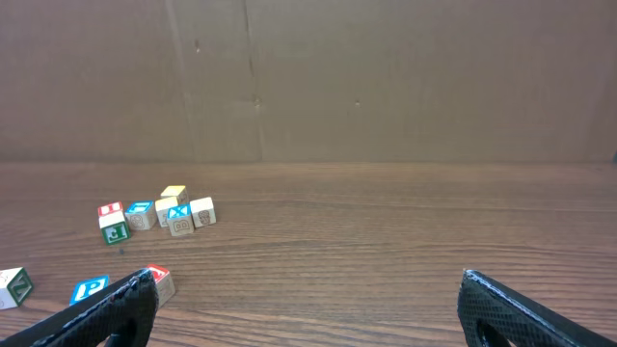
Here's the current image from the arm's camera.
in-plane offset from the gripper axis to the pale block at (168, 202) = 20.4 centimetres to the left and 15.9 centimetres down
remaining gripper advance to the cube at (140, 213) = 30.0 centimetres
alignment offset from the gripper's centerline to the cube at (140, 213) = 23.5 centimetres to the left and 16.3 centimetres down
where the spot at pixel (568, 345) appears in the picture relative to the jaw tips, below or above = below
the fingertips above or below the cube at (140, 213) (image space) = below
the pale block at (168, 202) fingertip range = 41.4 centimetres
